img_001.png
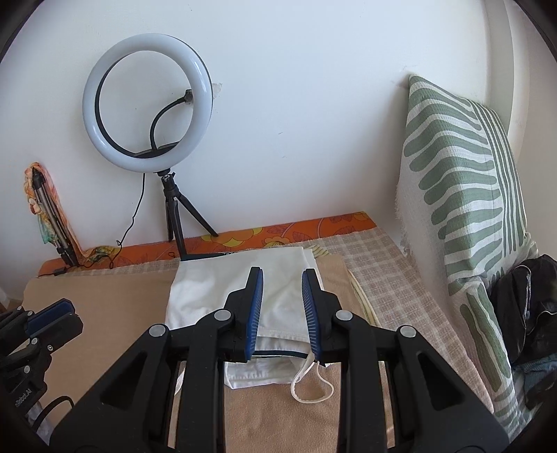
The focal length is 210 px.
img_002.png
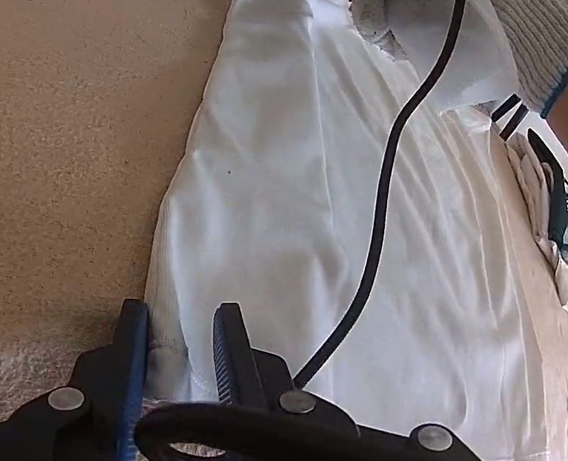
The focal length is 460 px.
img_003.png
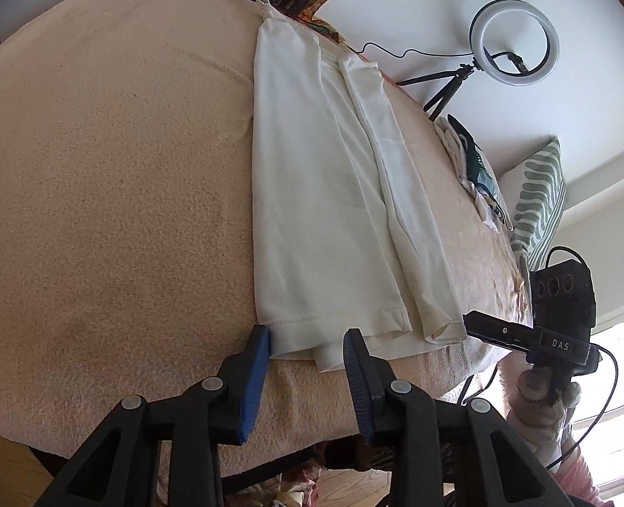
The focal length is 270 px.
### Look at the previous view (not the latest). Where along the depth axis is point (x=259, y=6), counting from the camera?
10.1 in

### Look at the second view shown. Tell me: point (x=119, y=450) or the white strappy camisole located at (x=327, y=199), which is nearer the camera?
point (x=119, y=450)

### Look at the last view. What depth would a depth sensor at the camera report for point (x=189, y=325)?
4.1 in

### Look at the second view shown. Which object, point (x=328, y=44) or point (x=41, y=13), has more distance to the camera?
point (x=328, y=44)

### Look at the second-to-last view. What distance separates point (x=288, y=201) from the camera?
7.4 in

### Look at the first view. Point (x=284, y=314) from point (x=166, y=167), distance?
12.5 in

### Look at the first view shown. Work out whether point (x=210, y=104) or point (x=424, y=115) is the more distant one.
point (x=424, y=115)

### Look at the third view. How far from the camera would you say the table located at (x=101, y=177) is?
3.9 in

